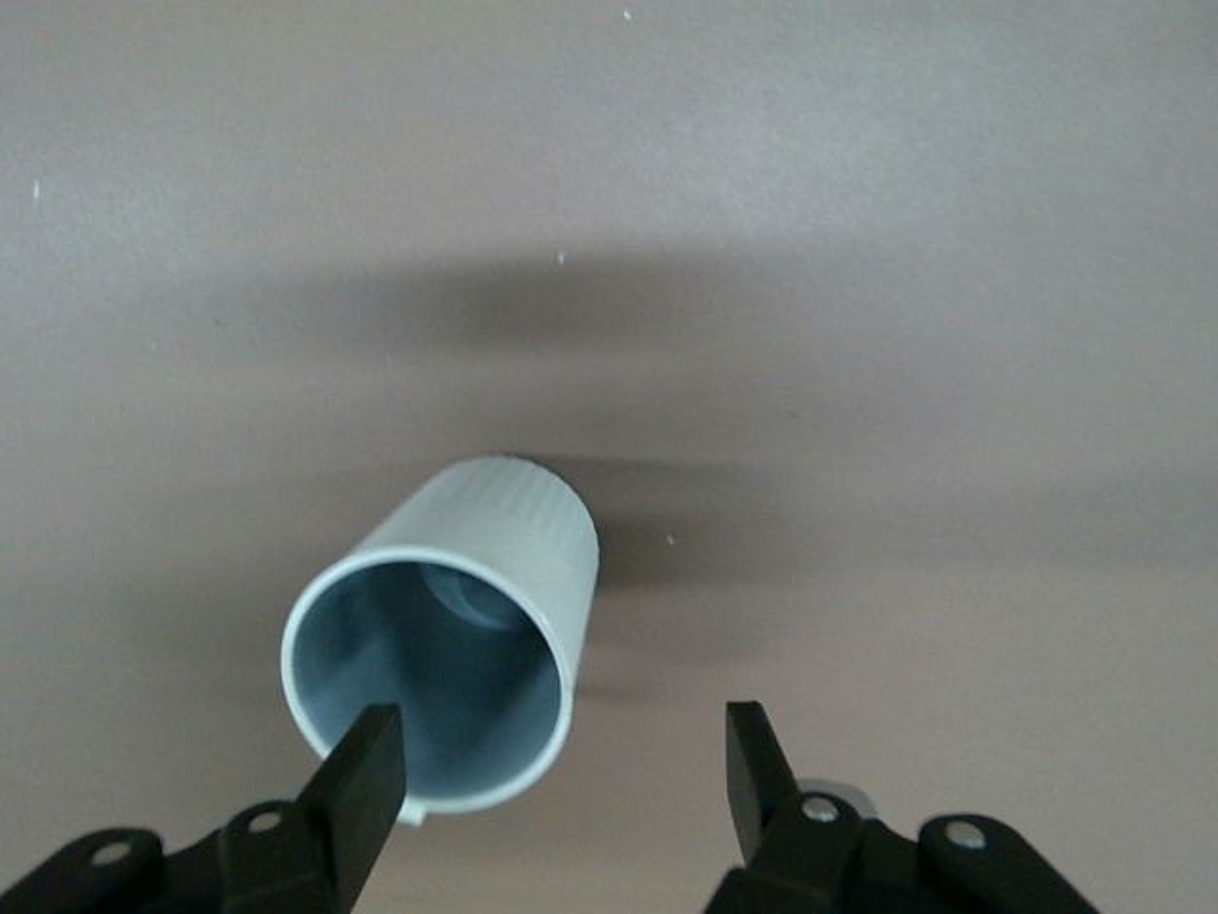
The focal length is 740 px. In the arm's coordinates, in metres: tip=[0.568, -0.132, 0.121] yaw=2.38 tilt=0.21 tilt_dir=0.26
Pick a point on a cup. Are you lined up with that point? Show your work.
Cup: at (476, 570)
Spot straight below the gripper: (618, 518)
Gap right in the picture ≈ -0.029 m
Gap up in the picture ≈ 0.021 m, after correcting for the viewing angle (in raw pixels, the point is below the landing spot)
Picture right, in the arm's axes = (cos(yaw), sin(yaw)) = (cos(2.38), sin(2.38)) = (-0.724, 0.690)
Picture up, in the arm's axes = (-sin(yaw), cos(yaw)) = (-0.690, -0.724)
Move = gap right × picture right + gap up × picture up = -0.029 × (-0.724, 0.690) + 0.021 × (-0.690, -0.724) = (0.007, -0.035) m
Goal = tip + move = (0.568, -0.132) + (0.007, -0.035) = (0.575, -0.167) m
Length of the move = √(0.007² + (-0.035)²) = 0.036 m
Lined up (within 0.02 m)? 0.036 ≥ 0.02, so no
